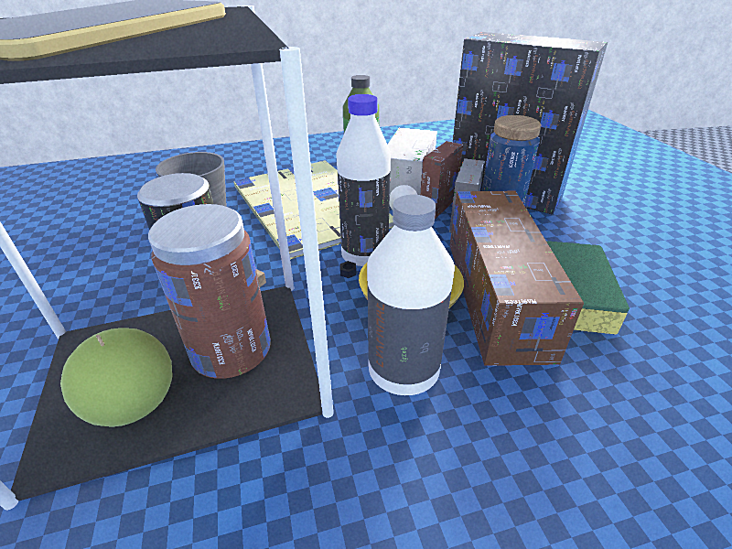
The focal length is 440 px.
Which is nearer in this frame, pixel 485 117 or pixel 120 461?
pixel 120 461

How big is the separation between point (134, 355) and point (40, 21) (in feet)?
0.723

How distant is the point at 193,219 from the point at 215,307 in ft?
0.236

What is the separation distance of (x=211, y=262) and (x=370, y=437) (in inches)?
7.35

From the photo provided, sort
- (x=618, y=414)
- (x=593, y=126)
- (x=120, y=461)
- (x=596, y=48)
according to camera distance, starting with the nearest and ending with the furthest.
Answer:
1. (x=120, y=461)
2. (x=618, y=414)
3. (x=596, y=48)
4. (x=593, y=126)

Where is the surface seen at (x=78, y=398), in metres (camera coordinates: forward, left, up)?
(0.318, 0.209, -0.090)

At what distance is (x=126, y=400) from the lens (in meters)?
0.325

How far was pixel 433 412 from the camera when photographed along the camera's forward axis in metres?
0.372

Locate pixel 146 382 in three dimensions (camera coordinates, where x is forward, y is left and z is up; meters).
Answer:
(0.333, 0.167, -0.082)

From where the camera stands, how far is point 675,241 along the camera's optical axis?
22.72 inches

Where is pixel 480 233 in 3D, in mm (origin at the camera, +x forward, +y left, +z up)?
(450, -118, 42)

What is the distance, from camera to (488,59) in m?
0.571

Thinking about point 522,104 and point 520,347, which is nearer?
point 520,347

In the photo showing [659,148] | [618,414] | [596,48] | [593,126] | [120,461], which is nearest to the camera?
[120,461]

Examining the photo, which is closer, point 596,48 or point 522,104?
point 596,48

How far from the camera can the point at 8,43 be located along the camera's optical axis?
18.2cm

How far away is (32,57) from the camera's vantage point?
0.187 metres

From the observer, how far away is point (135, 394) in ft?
1.076

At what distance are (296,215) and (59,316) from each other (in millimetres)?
306

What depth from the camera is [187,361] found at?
16.27 inches

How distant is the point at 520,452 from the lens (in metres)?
0.343

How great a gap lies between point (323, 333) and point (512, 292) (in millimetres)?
172

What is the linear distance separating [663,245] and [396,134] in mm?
408
